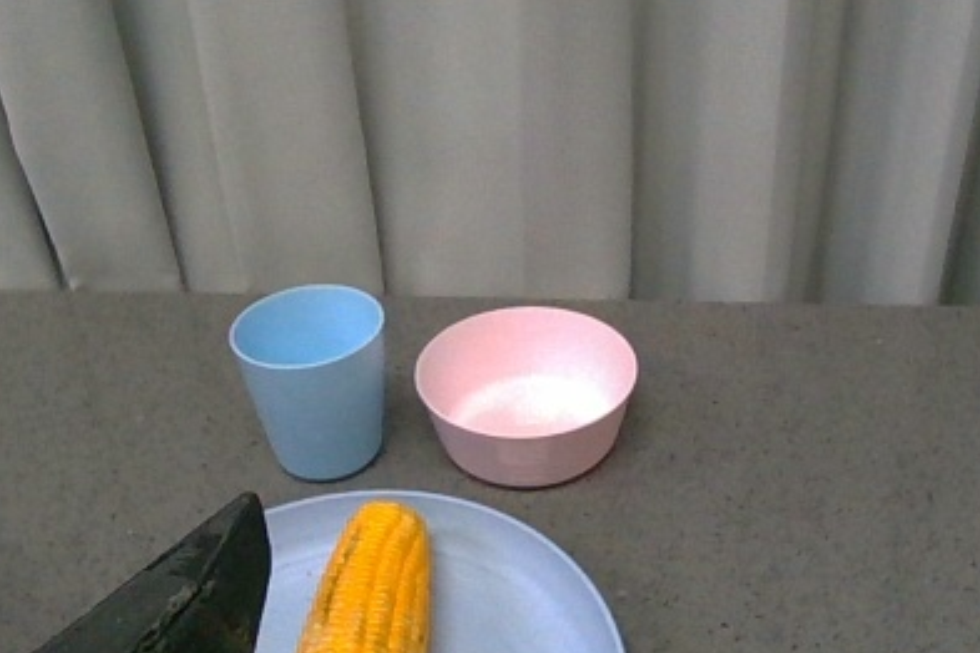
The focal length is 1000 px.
The separation between the fingertips and the cup measures 43.0 centimeters.
